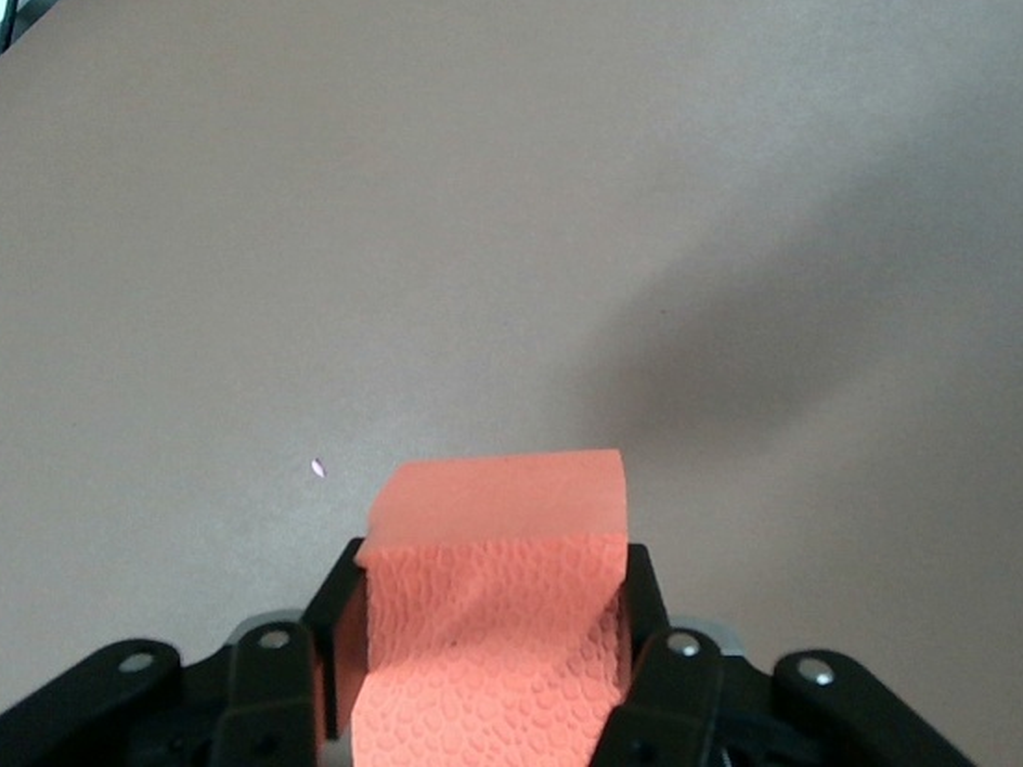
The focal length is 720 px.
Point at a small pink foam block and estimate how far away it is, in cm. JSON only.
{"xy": [492, 558], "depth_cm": 13.7}
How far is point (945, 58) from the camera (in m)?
0.313
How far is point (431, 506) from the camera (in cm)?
16.1
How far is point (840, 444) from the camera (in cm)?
31.7
